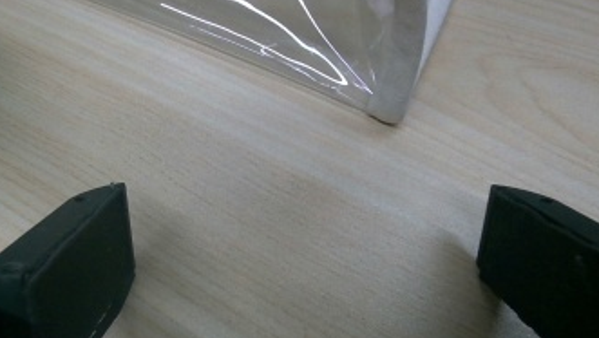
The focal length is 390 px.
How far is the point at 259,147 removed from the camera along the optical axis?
0.379 feet

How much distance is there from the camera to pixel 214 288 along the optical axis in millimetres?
95

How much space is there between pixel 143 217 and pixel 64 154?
33 mm

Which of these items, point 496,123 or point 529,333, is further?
point 496,123

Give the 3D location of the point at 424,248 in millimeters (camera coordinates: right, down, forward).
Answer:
(32, 21, 104)

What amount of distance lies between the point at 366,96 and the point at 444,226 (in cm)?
4.6

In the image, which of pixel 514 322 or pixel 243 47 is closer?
pixel 514 322

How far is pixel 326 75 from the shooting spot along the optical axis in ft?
0.43

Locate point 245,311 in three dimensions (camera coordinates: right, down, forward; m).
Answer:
(-0.013, 0.034, 0.093)

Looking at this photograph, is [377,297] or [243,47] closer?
[377,297]

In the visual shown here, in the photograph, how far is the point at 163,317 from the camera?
0.09 m

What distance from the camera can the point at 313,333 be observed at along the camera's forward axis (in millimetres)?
92

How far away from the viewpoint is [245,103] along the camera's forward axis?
12.3cm

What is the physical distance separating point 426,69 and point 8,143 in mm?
133

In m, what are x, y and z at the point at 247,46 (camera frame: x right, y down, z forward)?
(-0.018, -0.042, 0.134)

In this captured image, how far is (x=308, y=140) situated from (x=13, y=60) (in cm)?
10.3

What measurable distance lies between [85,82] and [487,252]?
125mm

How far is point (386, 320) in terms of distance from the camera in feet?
0.31

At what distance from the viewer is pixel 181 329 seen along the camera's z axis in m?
0.09

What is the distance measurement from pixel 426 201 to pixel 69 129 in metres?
0.11

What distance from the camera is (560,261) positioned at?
6.9 cm
